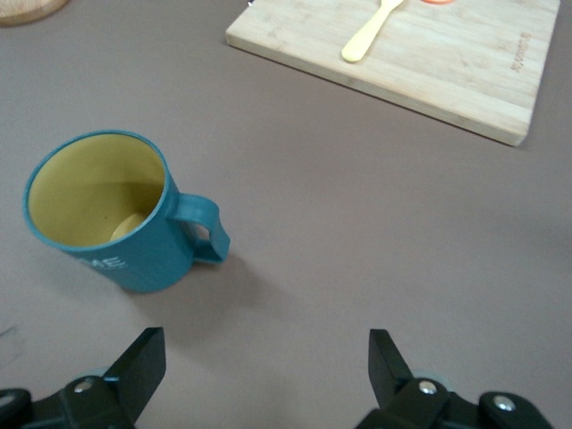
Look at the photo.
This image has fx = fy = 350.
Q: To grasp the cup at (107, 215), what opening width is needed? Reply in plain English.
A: The true width of the cup at (107, 215) is 6.9 cm.
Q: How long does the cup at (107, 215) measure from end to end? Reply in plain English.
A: Based on the photo, the length of the cup at (107, 215) is estimated at 11.8 cm.
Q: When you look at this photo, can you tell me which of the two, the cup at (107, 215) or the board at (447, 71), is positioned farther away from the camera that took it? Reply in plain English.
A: Of the cup at (107, 215) and the board at (447, 71), the one sitting further away is the board.
